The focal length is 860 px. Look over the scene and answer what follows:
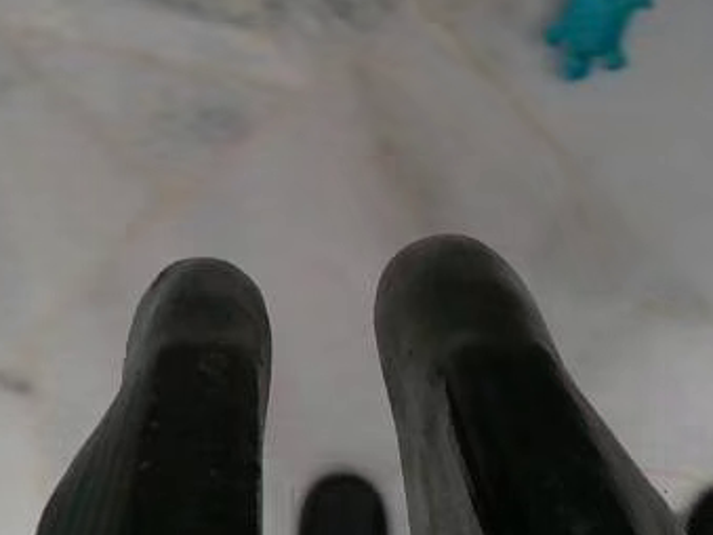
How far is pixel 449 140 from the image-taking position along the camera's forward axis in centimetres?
67.2

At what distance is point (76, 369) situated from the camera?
63.3 centimetres

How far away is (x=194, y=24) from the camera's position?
2.175ft

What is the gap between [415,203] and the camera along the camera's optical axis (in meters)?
0.67

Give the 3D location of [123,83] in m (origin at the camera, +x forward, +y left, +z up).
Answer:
(0.654, 0.184, 0.144)

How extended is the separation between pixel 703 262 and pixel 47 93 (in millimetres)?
527

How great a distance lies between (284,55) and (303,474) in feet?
1.06

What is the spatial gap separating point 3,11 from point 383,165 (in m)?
0.33

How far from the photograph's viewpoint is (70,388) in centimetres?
63.2

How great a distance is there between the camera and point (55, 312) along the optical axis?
2.085 ft

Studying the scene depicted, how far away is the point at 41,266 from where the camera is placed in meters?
0.64

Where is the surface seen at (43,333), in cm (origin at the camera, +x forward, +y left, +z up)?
(63.3, 24.0, -5.1)

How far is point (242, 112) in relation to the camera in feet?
2.17

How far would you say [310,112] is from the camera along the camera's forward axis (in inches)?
26.17

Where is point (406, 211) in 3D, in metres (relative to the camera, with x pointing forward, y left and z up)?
(0.665, -0.037, 0.043)

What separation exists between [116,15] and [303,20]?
14.9 centimetres

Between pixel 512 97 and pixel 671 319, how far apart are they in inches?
8.22

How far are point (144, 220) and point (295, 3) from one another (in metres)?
0.21
